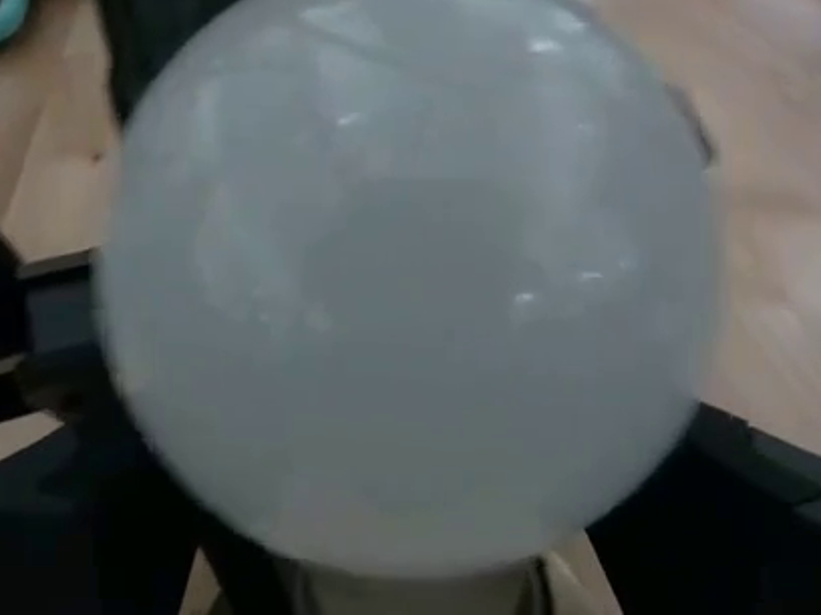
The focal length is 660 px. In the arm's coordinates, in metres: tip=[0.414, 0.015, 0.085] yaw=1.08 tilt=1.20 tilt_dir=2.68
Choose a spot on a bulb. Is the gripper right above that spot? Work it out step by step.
Bulb: at (409, 262)
Where the gripper would land: (382, 369)
Gap right in the picture ~ 0.002 m
Gap up in the picture ~ -0.025 m (measured in the arm's xy plane; from this camera angle, the point appears above the landing spot)
Picture right, in the arm's axes = (cos(yaw), sin(yaw)) = (cos(1.08), sin(1.08)) = (0.471, 0.882)
Picture up, in the arm's axes = (-sin(yaw), cos(yaw)) = (-0.882, 0.471)
Move = gap right * picture right + gap up * picture up = 0.002 * (0.471, 0.882) + (-0.025) * (-0.882, 0.471) = (0.023, -0.010) m
New position = tip + move = (0.414, 0.015) + (0.023, -0.010) = (0.437, 0.005) m
Length of the move = sqrt(0.023**2 + (-0.010)**2) = 0.025 m
Lined up (within 0.02 m)? 0.025 >= 0.02, so no
